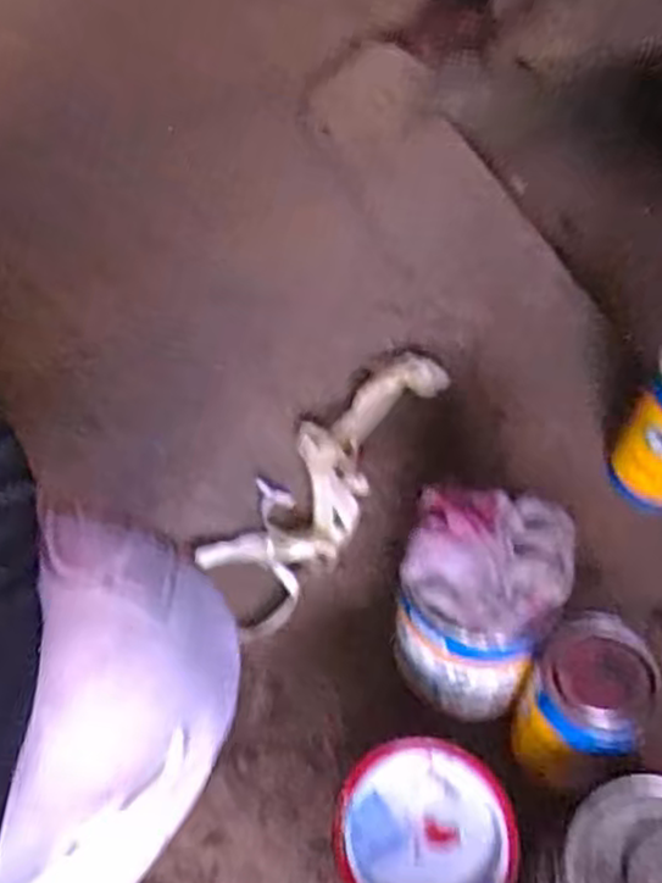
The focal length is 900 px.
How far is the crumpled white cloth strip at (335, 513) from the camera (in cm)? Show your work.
Opposite edges: (449, 380), (239, 625)
Physical size ≈ 27.1 cm
Size in the image = √((449 - 239)² + (625 - 380)²) = 323 px
Depth = focal length × physical size / size in the image = 900 × 27.1 / 323 = 75.5 cm
